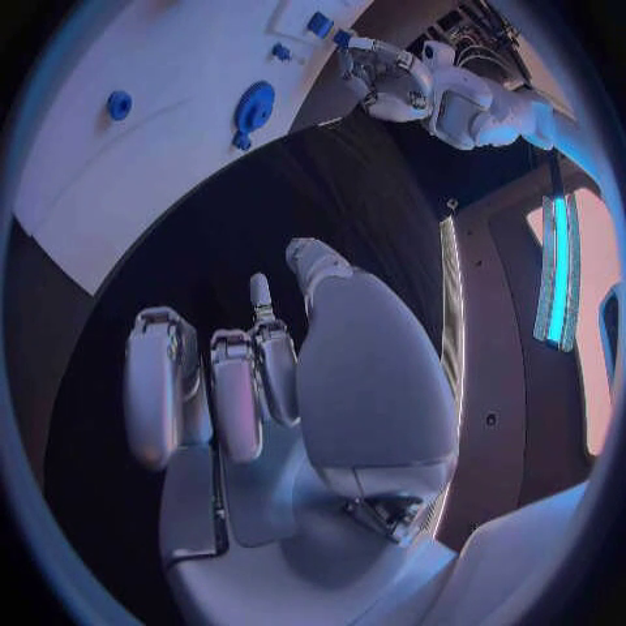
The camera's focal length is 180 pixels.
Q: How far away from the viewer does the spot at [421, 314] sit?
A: 1.25 metres
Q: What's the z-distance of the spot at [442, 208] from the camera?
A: 2.12 metres
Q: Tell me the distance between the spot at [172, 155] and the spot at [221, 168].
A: 0.11 metres
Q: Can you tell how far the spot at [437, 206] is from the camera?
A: 2.17 metres
